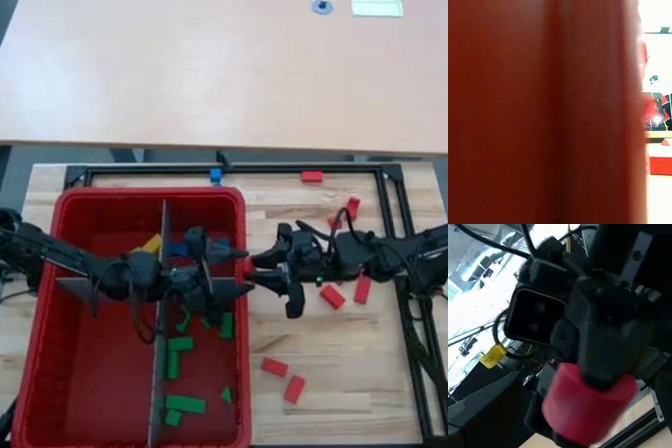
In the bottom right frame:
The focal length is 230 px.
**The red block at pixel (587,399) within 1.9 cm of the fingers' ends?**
Yes.

